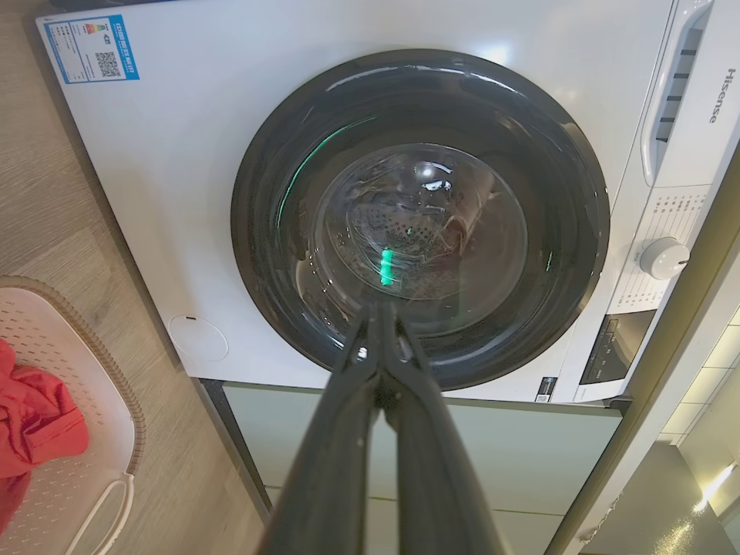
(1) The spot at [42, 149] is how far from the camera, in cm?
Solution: The camera is 48.5 centimeters from the spot at [42, 149].
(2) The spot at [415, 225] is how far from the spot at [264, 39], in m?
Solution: Close to 0.276 meters.
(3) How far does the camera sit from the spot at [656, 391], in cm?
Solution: Maybe 57.8 centimeters.
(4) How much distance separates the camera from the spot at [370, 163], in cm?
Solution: 46.1 centimeters, roughly.
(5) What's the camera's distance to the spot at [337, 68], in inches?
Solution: I'd say 15.0 inches.
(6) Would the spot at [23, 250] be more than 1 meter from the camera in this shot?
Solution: no
